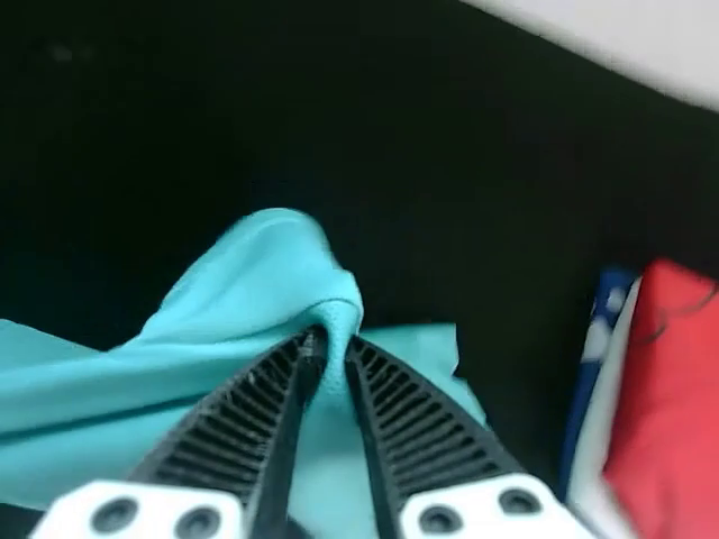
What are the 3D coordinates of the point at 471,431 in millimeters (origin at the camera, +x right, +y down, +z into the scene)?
(19, 30, 94)

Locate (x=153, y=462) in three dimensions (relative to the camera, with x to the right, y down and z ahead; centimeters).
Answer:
(-3.6, 3.2, 8.4)

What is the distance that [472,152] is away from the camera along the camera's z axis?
27.8 cm

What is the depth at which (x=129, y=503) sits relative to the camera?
2.93 inches

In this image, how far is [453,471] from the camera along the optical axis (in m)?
0.09

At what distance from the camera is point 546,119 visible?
0.29 meters

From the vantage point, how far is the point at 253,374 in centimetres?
11.2

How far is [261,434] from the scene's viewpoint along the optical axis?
9.7 cm

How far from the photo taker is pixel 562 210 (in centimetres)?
28.7

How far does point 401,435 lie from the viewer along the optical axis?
96mm

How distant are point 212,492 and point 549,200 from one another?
0.832 feet

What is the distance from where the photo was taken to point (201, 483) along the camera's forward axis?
0.08 meters

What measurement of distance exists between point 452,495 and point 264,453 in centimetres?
3.5

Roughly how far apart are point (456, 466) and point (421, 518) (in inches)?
0.61

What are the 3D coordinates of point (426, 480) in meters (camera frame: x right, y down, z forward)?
(0.009, 0.035, 0.085)

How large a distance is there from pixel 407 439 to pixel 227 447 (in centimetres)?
3.3

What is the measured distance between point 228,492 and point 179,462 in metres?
0.01
